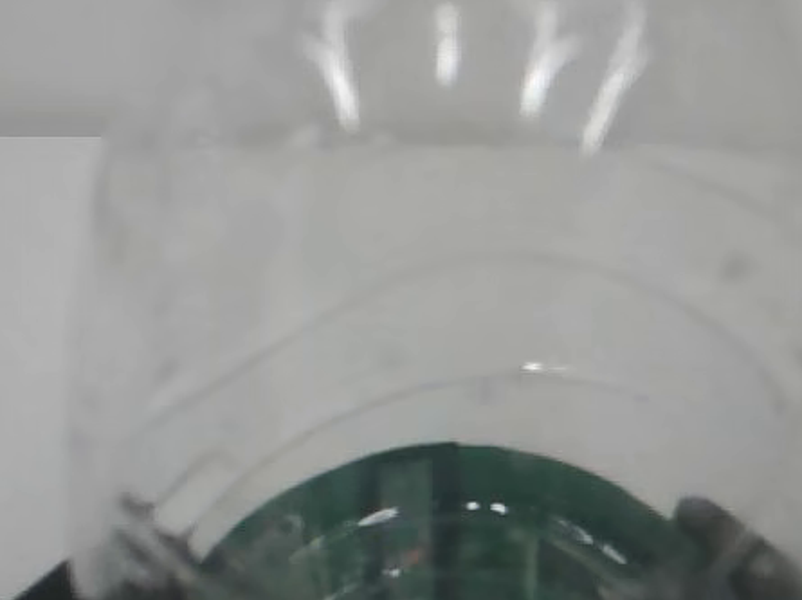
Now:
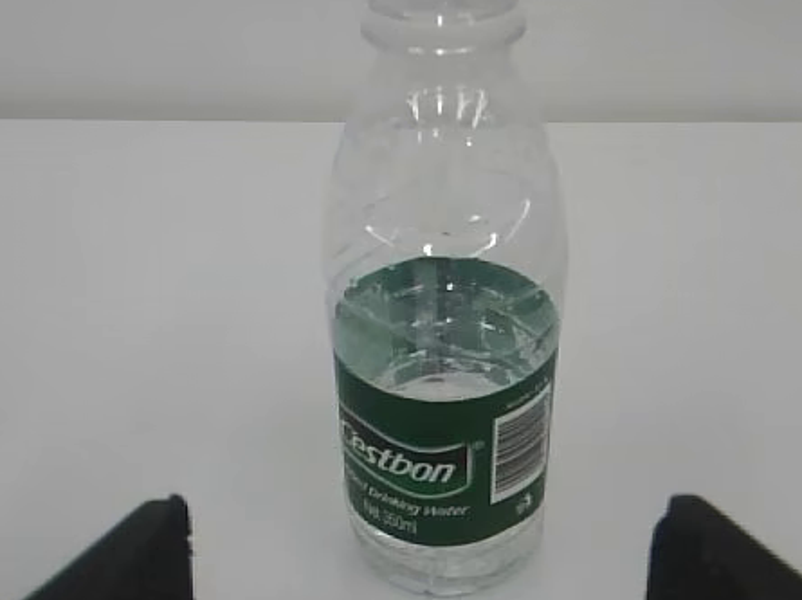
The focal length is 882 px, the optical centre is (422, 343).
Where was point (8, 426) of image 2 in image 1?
out of view
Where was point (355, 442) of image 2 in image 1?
out of view
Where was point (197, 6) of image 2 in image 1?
out of view
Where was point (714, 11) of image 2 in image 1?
out of view
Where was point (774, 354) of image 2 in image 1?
out of view
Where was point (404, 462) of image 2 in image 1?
out of view
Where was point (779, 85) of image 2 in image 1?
out of view
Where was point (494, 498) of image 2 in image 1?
out of view
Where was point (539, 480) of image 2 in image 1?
out of view
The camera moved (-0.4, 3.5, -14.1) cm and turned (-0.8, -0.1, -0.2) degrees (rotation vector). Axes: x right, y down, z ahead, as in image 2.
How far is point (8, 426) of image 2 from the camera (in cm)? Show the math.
Match in image 1: out of view, so can't triangulate
Depth ≈ 32.4 cm
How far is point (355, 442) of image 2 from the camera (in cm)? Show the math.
Match in image 1: out of view, so can't triangulate
Depth ≈ 23.0 cm
